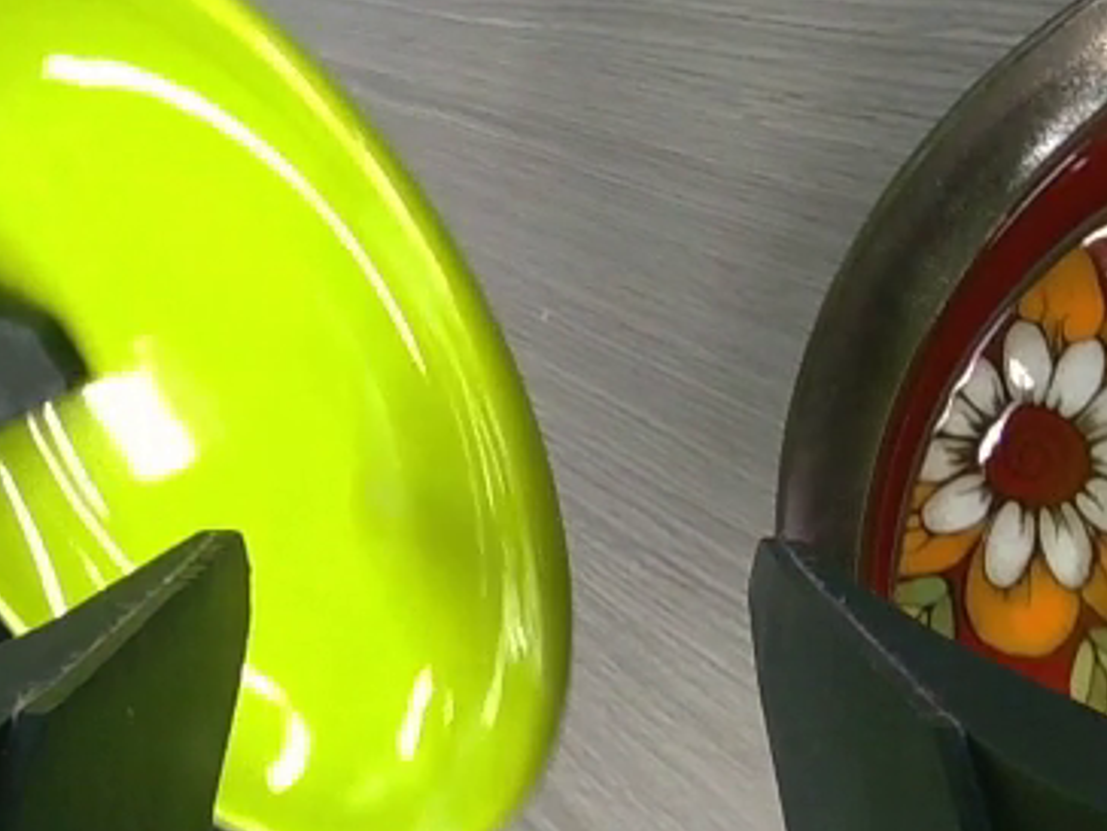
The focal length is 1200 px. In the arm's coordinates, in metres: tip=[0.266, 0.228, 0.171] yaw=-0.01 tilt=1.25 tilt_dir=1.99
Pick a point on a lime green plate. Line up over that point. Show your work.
Lime green plate: at (62, 117)
Spot straight below the gripper: (496, 562)
Offset right in the picture ≈ -0.046 m
Offset up in the picture ≈ 0.063 m
Picture right, in the arm's axes = (cos(yaw), sin(yaw)) = (cos(-0.01), sin(-0.01)) = (1.000, -0.010)
Picture up, in the arm's axes = (-sin(yaw), cos(yaw)) = (0.010, 1.000)
Move = offset right × picture right + offset up × picture up = -0.046 × (1.000, -0.010) + 0.063 × (0.010, 1.000) = (-0.045, 0.063) m
Goal = tip + move = (0.266, 0.228) + (-0.045, 0.063) = (0.221, 0.291) m
Distance to move = √((-0.045)² + 0.063²) = 0.077 m
Lined up to begin with (within 0.02 m)? 0.077 ≥ 0.02, so no
